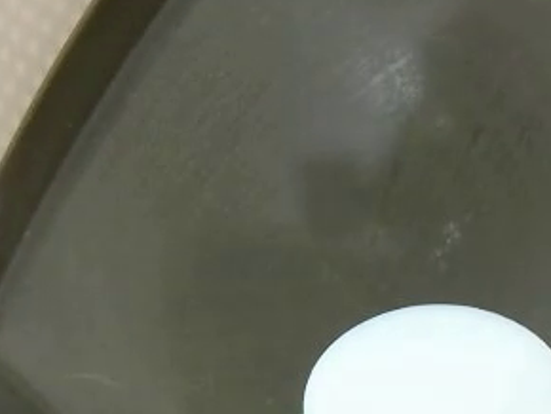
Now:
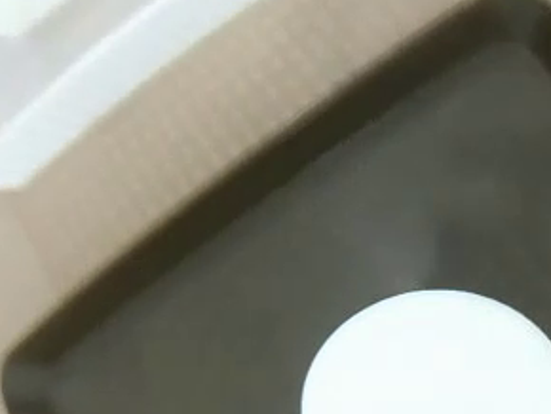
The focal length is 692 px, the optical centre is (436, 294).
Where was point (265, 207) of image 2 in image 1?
[128, 69]
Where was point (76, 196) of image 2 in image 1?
out of view
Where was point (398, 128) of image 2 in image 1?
out of view
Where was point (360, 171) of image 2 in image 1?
out of view
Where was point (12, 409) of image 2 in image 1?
out of view
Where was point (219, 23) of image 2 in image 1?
out of view
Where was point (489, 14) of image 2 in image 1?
out of view
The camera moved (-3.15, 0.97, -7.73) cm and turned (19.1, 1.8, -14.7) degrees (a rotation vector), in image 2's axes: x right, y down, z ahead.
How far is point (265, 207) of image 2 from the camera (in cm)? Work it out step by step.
In image 1: (128, 69)
Lens distortion: too large to triangulate
Depth by eye ≈ 36.2 cm
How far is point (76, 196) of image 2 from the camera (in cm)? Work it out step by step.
In image 1: out of view, so can't triangulate
Depth by eye ≈ 37.7 cm
